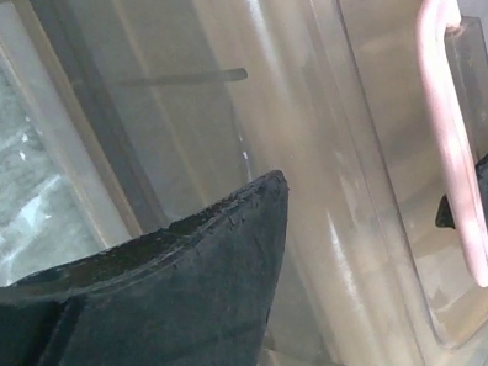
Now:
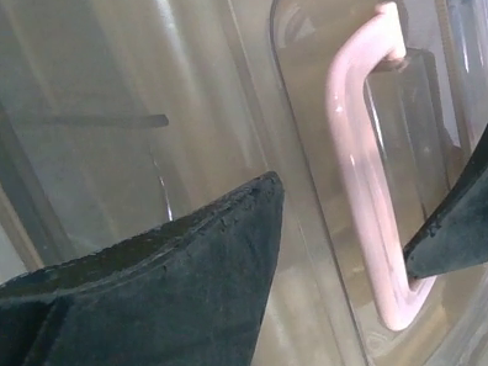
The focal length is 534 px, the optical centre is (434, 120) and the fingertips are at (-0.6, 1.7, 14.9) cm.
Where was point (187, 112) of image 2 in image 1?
[265, 76]
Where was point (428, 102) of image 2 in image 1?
[484, 68]
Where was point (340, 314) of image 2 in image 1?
[406, 277]
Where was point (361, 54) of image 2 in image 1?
[420, 22]
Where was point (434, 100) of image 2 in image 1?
out of view
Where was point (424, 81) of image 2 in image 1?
[480, 48]
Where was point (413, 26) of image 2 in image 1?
out of view
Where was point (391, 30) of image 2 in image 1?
out of view
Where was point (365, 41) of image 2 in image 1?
[423, 9]
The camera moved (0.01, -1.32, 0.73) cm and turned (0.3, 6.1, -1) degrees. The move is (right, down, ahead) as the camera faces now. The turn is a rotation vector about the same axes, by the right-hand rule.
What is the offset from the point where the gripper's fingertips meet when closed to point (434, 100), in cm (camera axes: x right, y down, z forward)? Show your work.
In image 1: out of view, so can't triangulate
Depth by eye ≈ 23.4 cm
Right of the camera = (x - centre x) · depth / focal length = (434 - 434) · 23.4 / 534 = 0.0 cm
Down from the camera = (y - centre y) · depth / focal length = (100 - 120) · 23.4 / 534 = -0.9 cm
From the fingertips = (right, down, depth) - fingertips = (0.0, -0.9, 23.4) - (-0.6, 1.7, 14.9) = (0.6, -2.6, 8.5) cm
Would closing now pinch that exact spot? no
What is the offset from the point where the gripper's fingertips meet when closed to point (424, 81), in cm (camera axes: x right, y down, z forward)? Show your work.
In image 1: (480, 48)
Lens distortion: small
With the camera's turn undone = (480, 48) rotated by (-0.3, -6.1, 1) degrees = (424, 51)
Parallax in y = 51 - 81 = -30 px
Pixels from centre = 51 - 120 = -69 px
Depth = (focal length · move down - pixels from centre · move ahead) / parallax = (534 · (-1.32) - (-69) · 0.73) / (-30) = (-704.88 - (-50.37)) / (-30) = -654.51 / (-30) = 21.8 cm
Right of the camera = (x - centre x) · depth / focal length = (424 - 434) · 21.8 / 534 = -0.4 cm
Down from the camera = (y - centre y) · depth / focal length = (81 - 120) · 21.8 / 534 = -1.6 cm
From the fingertips = (right, down, depth) - fingertips = (-0.4, -1.6, 21.8) - (-0.6, 1.7, 14.9) = (0.2, -3.3, 6.9) cm
Would closing now pinch that exact spot? no
